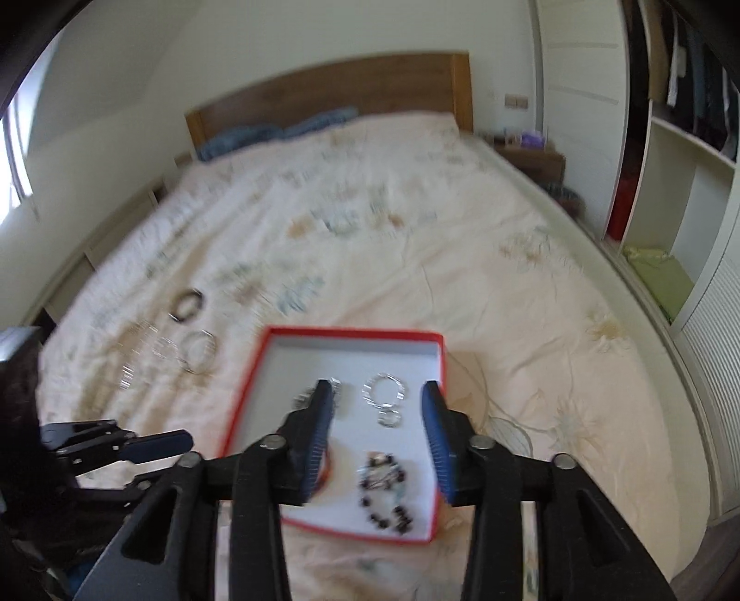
Looking through the camera, the spot at x=516, y=158 is about 1262 mm away.
The spot at x=516, y=158 and the spot at x=138, y=285 sit about 1741 mm from each other.
Of the spot at x=138, y=285 and the spot at x=505, y=360, the one sitting further away is the spot at x=138, y=285.
A string stretched from the spot at x=505, y=360 to the spot at x=286, y=233 would measure 489 mm.
The distance of the spot at x=540, y=327 from the spot at x=287, y=223 is about 543 mm.
The depth of the spot at x=178, y=322 is 431 mm.
